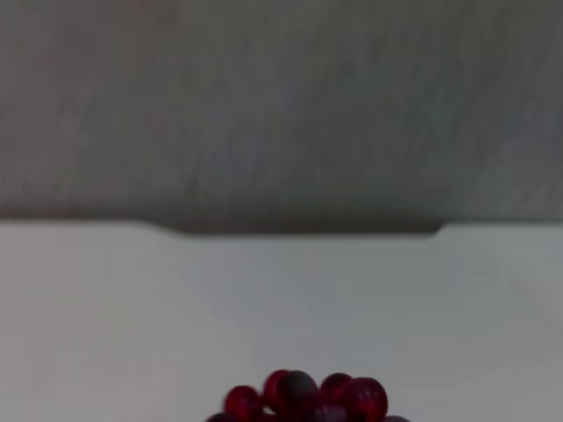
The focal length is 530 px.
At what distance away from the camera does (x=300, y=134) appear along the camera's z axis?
0.595 m

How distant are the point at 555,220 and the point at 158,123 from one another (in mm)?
616

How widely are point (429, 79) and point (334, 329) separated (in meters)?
0.303

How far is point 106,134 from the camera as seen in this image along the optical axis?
0.507 meters

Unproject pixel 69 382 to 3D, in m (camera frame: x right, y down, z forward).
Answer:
(-0.135, 0.111, 0.355)

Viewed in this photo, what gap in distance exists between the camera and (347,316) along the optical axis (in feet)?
1.604

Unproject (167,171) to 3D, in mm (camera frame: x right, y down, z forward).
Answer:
(-112, -43, 556)

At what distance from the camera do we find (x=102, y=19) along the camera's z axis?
44.7 cm

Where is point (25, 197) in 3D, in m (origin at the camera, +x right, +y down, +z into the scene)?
(-0.237, -0.015, 0.512)

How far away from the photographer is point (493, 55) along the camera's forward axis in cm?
60.2

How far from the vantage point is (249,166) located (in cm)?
59.3

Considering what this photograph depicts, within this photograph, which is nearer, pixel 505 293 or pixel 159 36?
pixel 159 36

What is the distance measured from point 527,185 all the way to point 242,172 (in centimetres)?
42.6

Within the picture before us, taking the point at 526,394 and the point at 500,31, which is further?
the point at 500,31

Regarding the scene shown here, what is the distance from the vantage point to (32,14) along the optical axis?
42.5 centimetres

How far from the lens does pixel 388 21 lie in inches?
21.22

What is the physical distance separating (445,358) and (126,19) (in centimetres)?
39.8

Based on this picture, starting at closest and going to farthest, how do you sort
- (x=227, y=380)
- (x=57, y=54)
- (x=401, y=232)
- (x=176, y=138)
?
(x=227, y=380) → (x=57, y=54) → (x=176, y=138) → (x=401, y=232)

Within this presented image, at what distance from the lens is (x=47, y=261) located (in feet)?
1.496

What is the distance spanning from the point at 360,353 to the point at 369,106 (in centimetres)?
28.3

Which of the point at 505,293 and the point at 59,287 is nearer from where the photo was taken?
the point at 59,287

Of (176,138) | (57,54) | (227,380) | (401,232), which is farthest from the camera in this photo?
(401,232)

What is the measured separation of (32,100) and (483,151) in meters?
0.525
